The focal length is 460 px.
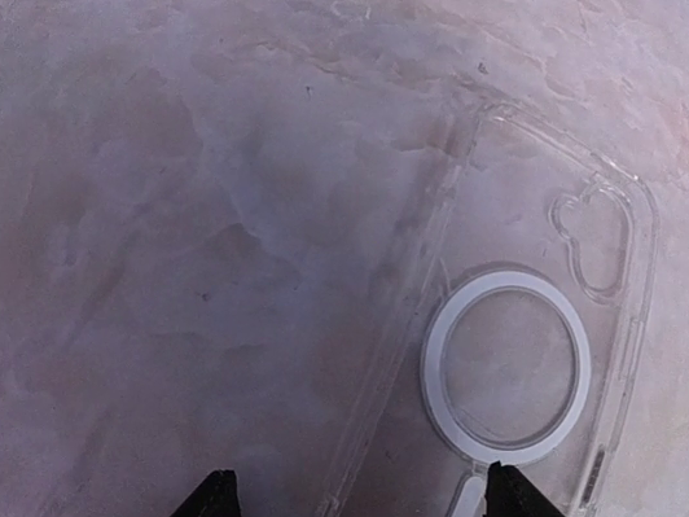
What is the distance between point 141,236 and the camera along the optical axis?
0.108m

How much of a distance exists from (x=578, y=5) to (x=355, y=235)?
0.533 feet

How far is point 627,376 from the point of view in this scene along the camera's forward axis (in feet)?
0.417

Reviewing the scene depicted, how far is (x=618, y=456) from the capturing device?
0.392ft

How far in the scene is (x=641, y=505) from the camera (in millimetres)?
117

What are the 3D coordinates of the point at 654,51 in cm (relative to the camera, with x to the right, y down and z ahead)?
(15.7, -10.7, 17.9)

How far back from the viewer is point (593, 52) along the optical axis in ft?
0.537

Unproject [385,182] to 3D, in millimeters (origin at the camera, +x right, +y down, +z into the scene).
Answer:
(11, -21, 126)

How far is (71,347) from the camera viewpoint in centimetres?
9.8

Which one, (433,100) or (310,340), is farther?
(433,100)

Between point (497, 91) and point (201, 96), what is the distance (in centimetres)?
9.7

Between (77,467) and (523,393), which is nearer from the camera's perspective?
(77,467)

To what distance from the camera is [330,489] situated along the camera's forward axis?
102 mm

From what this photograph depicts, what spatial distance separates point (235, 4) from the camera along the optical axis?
13.2cm

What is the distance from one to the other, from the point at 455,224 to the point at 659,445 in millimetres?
108

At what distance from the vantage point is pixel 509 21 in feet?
0.512

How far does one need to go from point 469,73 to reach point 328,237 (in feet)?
0.256

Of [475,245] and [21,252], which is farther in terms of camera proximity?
[475,245]

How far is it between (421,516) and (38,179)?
0.448 ft

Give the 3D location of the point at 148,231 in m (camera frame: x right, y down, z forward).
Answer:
(-0.050, -0.007, 0.109)

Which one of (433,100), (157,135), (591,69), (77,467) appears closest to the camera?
(77,467)

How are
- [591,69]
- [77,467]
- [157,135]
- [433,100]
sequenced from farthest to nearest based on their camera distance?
1. [591,69]
2. [433,100]
3. [157,135]
4. [77,467]

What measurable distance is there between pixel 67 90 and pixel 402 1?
0.380 ft
